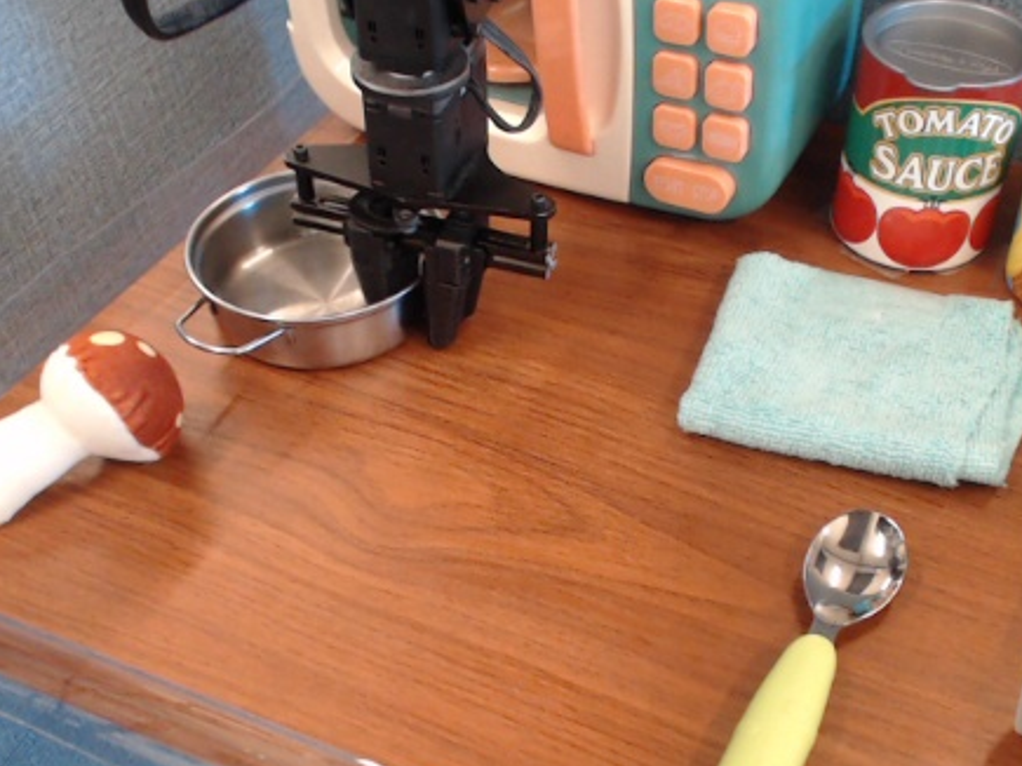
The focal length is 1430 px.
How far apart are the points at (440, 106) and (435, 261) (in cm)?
6.1
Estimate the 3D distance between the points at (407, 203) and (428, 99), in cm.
4.5
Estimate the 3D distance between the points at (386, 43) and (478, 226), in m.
0.075
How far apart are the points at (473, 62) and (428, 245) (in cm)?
6.8
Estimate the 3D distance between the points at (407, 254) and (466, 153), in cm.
5.5
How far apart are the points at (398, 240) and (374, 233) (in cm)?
1.3
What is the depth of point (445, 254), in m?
0.517
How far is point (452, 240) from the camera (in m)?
0.515
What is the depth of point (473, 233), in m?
0.517
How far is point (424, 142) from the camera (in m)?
0.489
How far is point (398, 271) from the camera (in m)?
0.549
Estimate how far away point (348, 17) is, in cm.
47.4
